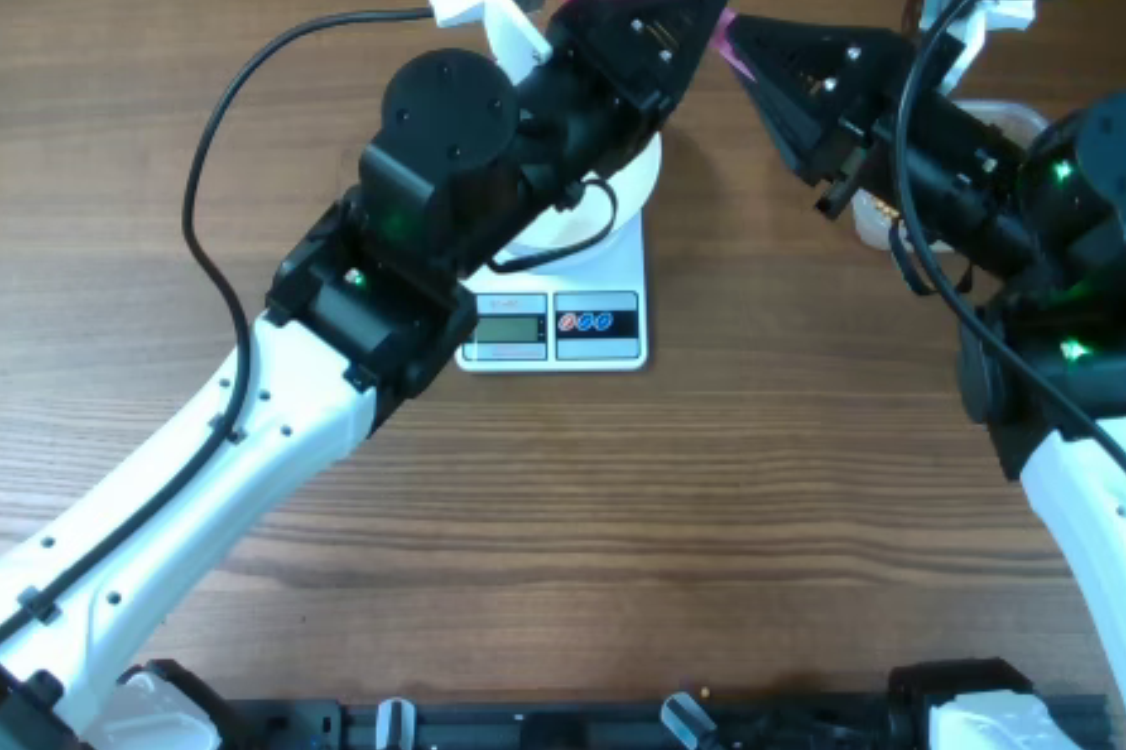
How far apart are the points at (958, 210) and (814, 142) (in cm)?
7.5
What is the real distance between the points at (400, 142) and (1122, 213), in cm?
29.0
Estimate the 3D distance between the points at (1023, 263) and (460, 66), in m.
0.285
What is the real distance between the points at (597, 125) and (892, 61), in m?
0.148
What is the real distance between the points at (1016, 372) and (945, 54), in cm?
15.0
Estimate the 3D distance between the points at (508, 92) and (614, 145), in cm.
10.9
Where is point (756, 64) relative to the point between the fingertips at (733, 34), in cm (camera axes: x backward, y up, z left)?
1.8, -2.0, -0.8
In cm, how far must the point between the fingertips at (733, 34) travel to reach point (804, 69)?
4.2
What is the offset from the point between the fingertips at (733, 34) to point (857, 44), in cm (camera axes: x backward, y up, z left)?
2.8, -1.2, -5.5
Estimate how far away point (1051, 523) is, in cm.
51.8
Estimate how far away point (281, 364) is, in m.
0.487
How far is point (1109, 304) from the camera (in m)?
0.536
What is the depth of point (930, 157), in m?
0.547
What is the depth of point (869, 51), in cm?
56.1
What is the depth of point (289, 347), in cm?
49.3
